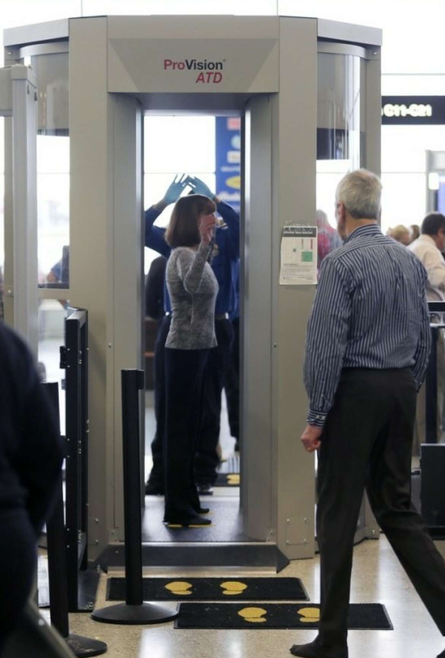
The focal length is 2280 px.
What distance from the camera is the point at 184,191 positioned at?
38.1ft

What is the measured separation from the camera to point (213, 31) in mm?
9907

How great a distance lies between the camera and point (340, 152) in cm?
1061

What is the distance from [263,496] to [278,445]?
28 cm

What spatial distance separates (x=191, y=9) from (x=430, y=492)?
10989 mm

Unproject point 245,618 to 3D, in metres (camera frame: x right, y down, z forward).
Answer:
(0.09, 1.09, 8.59)

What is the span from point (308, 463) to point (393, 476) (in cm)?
279

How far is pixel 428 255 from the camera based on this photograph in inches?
604

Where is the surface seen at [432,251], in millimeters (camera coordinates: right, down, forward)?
(1417, -525, 15375)

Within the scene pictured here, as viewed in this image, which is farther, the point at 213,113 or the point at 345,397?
the point at 213,113

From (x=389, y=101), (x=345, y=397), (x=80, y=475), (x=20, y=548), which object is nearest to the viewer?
(x=20, y=548)

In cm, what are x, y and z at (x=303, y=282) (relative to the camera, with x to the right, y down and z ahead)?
(36, -21, 1013)

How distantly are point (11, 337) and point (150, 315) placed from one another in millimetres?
10925

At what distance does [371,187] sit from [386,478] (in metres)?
0.99

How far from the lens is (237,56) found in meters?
9.90

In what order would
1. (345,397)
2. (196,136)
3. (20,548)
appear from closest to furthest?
(20,548) → (345,397) → (196,136)

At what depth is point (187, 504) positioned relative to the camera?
11047 millimetres

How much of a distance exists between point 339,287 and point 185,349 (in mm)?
3539

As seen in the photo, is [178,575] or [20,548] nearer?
[20,548]

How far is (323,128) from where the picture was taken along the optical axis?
10.4 m

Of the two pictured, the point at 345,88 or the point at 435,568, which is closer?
the point at 435,568

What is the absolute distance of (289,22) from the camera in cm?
995

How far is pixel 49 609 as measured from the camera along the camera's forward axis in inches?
349
